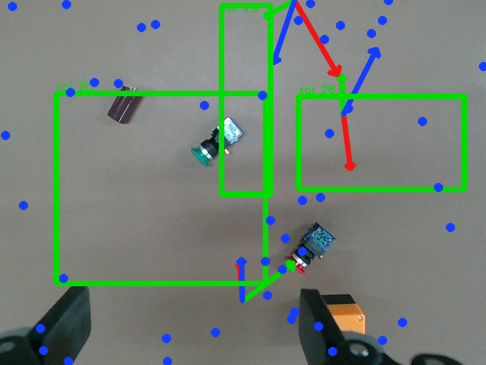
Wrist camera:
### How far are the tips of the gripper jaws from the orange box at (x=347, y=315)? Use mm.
444 millimetres.

